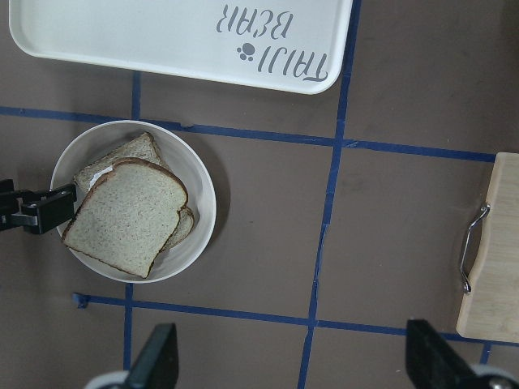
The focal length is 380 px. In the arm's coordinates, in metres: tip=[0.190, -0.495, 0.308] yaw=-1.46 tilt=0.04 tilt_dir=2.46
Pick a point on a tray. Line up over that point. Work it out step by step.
Tray: at (265, 44)
Where the gripper would land: (279, 205)
Gap right in the image ≈ -0.011 m
Gap up in the image ≈ 0.189 m
Image right, in the arm's axes = (cos(yaw), sin(yaw)) = (cos(-1.46), sin(-1.46)) = (0.111, -0.994)
Image up, in the arm's axes = (-sin(yaw), cos(yaw)) = (0.994, 0.111)
Move = gap right · image right + gap up · image up = -0.011 · (0.111, -0.994) + 0.189 · (0.994, 0.111) = (0.187, 0.032) m
Goal = tip + move = (0.190, -0.495) + (0.187, 0.032) = (0.377, -0.463) m
Length of the move = √(0.187² + 0.032²) = 0.190 m
Lined up to begin with (within 0.02 m)? 0.190 ≥ 0.02, so no
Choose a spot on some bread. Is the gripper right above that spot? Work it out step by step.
Bread: at (126, 216)
Where the gripper would land: (279, 205)
Gap right in the image ≈ -0.174 m
Gap up in the image ≈ -0.002 m
Image right, in the arm's axes = (cos(yaw), sin(yaw)) = (cos(-1.46), sin(-1.46)) = (0.111, -0.994)
Image up, in the arm's axes = (-sin(yaw), cos(yaw)) = (0.994, 0.111)
Move = gap right · image right + gap up · image up = -0.174 · (0.111, -0.994) + (-0.002) · (0.994, 0.111) = (-0.021, 0.173) m
Goal = tip + move = (0.190, -0.495) + (-0.021, 0.173) = (0.169, -0.322) m
Length of the move = √((-0.021)² + 0.173²) = 0.174 m
Lined up (within 0.02 m)? 0.174 ≥ 0.02, so no
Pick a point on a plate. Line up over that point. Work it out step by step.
Plate: at (96, 142)
Where the gripper would land: (279, 205)
Gap right in the image ≈ -0.214 m
Gap up in the image ≈ 0.084 m
Image right, in the arm's axes = (cos(yaw), sin(yaw)) = (cos(-1.46), sin(-1.46)) = (0.111, -0.994)
Image up, in the arm's axes = (-sin(yaw), cos(yaw)) = (0.994, 0.111)
Move = gap right · image right + gap up · image up = -0.214 · (0.111, -0.994) + 0.084 · (0.994, 0.111) = (0.060, 0.222) m
Goal = tip + move = (0.190, -0.495) + (0.060, 0.222) = (0.250, -0.273) m
Length of the move = √(0.060² + 0.222²) = 0.230 m
Lined up to begin with (within 0.02 m)? 0.230 ≥ 0.02, so no
